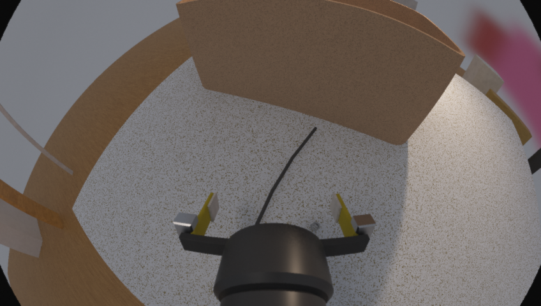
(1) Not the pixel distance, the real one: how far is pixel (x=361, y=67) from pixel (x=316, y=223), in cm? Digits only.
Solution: 18
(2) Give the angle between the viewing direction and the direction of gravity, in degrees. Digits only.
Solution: 31
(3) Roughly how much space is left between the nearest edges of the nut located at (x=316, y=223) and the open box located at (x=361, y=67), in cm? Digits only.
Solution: 15
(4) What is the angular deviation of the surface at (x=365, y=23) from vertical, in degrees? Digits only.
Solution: 0
